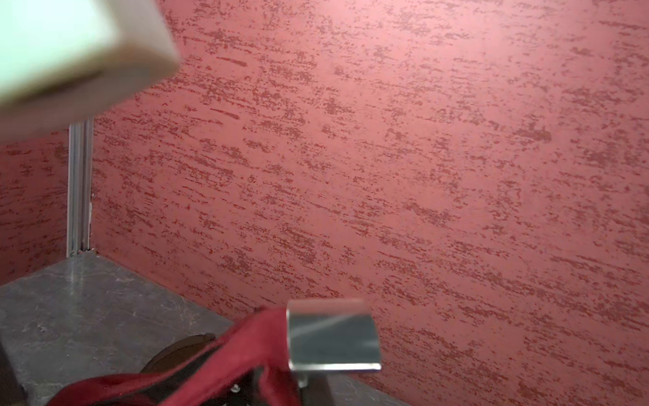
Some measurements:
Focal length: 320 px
Prompt: For this image, determine the depth of pixel (x=541, y=286). Reply in plain English.
Response: The distance from the camera to pixel (x=541, y=286) comes out to 49.4 centimeters.

Prompt: Tell me the distance from the camera to pixel (x=141, y=209). Reply in plain English.
Response: Along the camera's viewing axis, pixel (x=141, y=209) is 69.1 centimeters out.

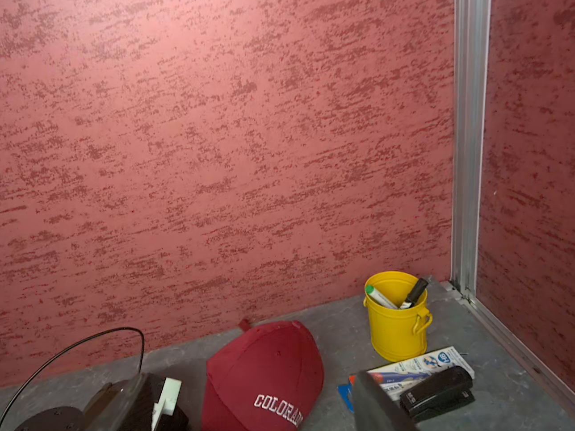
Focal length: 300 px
Prompt: For this image, determine the depth of pixel (x=518, y=273). Reply in plain English.
Response: The distance from the camera to pixel (x=518, y=273) comes out to 56.9 centimeters.

Prompt: Tell me the distance from the camera to pixel (x=115, y=418). Reply in plain English.
Response: Along the camera's viewing axis, pixel (x=115, y=418) is 6.8 centimeters out.

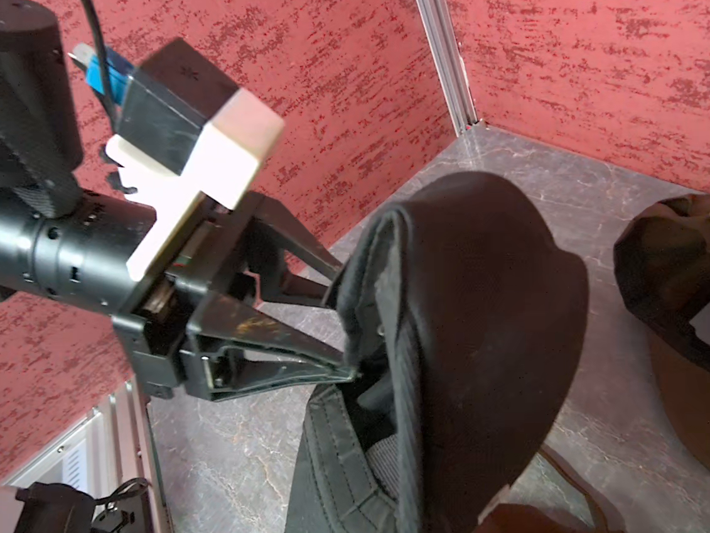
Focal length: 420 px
Prompt: For this image, determine the depth of pixel (x=182, y=270). Reply in plain English.
Response: The distance from the camera to pixel (x=182, y=270) comes out to 21.2 centimeters.

Prompt: Tell me the distance from the camera to pixel (x=53, y=181). Reply in plain English.
Response: Along the camera's viewing axis, pixel (x=53, y=181) is 21.7 centimeters out.

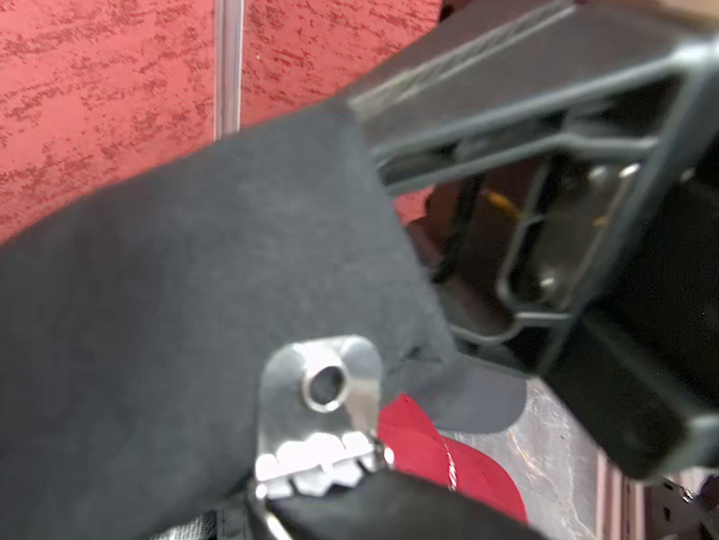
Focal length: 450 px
Prompt: For this image, determine the depth of pixel (x=34, y=199). Reply in plain English.
Response: The distance from the camera to pixel (x=34, y=199) comes out to 51.3 centimeters.

Prompt: Tell me the distance from the camera to pixel (x=257, y=94). Reply in plain English.
Response: Along the camera's viewing axis, pixel (x=257, y=94) is 77.4 centimeters out.

